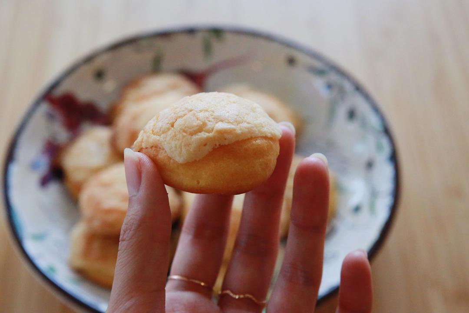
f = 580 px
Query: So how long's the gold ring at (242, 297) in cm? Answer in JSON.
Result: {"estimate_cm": 2.1}
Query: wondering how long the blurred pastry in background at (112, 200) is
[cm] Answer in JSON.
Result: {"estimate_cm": 5.1}
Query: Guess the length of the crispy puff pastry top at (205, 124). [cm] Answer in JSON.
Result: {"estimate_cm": 4.7}
